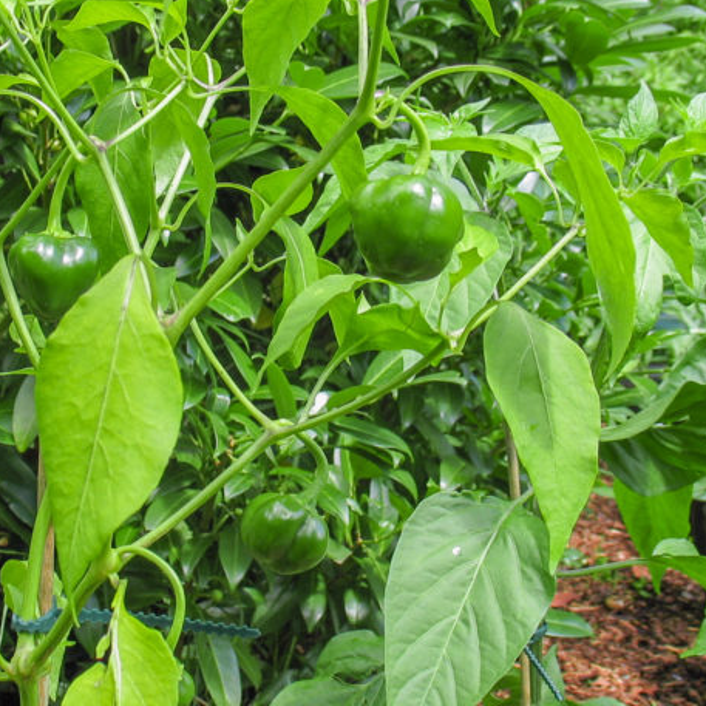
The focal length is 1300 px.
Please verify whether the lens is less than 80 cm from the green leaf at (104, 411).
yes

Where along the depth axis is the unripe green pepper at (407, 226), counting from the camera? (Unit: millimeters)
418 mm

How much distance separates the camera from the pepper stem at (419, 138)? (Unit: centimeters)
46.4 cm

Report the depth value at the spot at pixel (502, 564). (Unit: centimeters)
50.9 cm

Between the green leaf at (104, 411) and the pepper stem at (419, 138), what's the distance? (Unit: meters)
0.162 m

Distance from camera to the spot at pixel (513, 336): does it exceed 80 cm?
no

